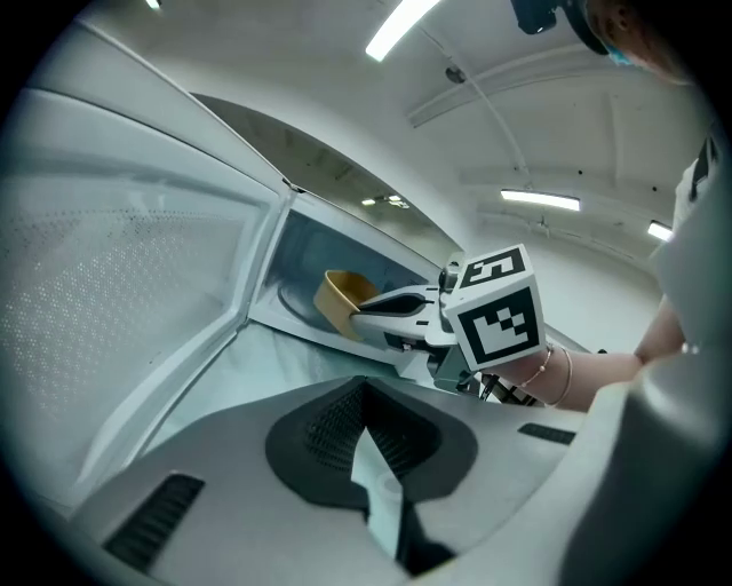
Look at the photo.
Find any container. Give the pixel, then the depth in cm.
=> (340, 301), 22.0cm
